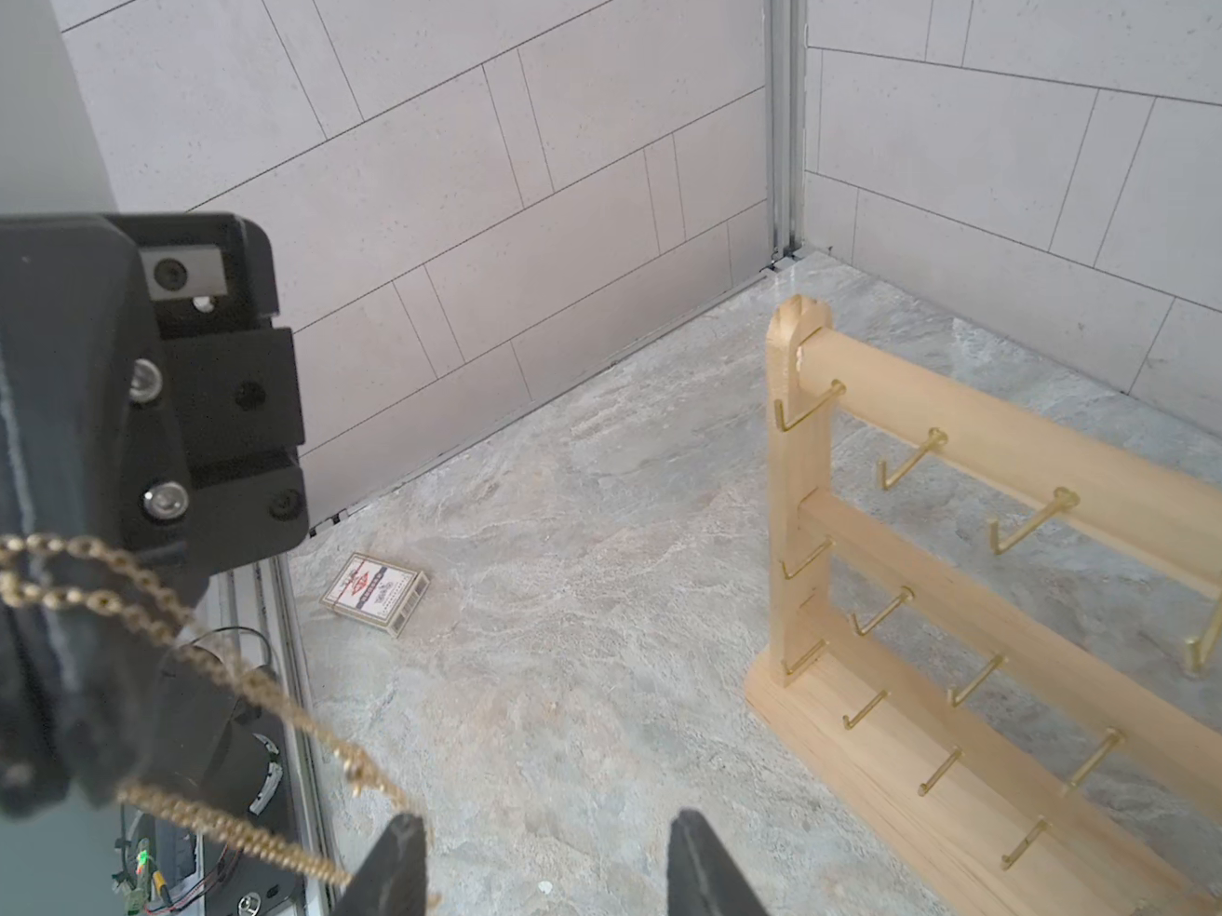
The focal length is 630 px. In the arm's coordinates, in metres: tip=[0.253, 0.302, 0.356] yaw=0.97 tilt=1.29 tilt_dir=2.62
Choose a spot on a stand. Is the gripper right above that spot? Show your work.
Stand: pixel (1030, 626)
Spot straight below the gripper: below the picture
Error right in the picture ≈ 0.158 m
Error up in the picture ≈ 0.112 m
Picture right, in the arm's axes = (cos(yaw), sin(yaw)) = (cos(0.97), sin(0.97)) = (0.565, 0.825)
Picture up, in the arm's axes = (-sin(yaw), cos(yaw)) = (-0.825, 0.565)
Move = error right × picture right + error up × picture up = 0.158 × (0.565, 0.825) + 0.112 × (-0.825, 0.565) = (-0.003, 0.194) m
Goal = tip + move = (0.253, 0.302) + (-0.003, 0.194) = (0.250, 0.496) m
Distance to move = √((-0.003)² + 0.194²) = 0.194 m
Lined up (within 0.02 m)? 0.194 ≥ 0.02, so no
